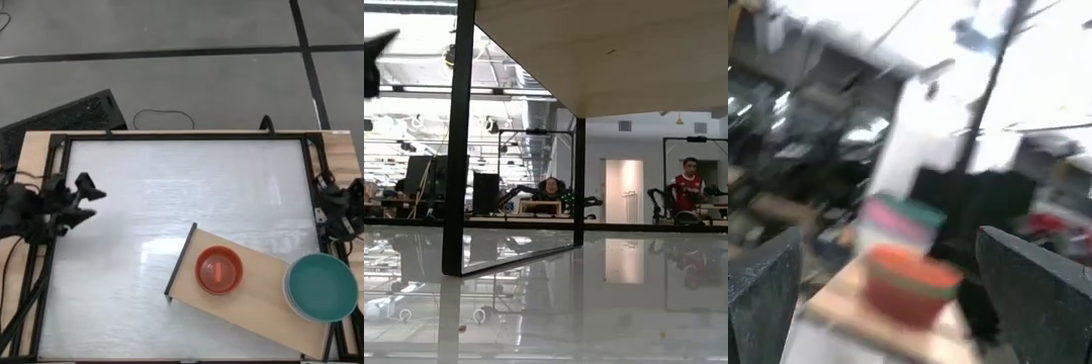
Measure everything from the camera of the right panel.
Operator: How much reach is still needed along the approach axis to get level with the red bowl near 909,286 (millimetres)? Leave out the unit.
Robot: 218
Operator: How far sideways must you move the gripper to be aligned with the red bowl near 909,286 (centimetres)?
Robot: right 4.4
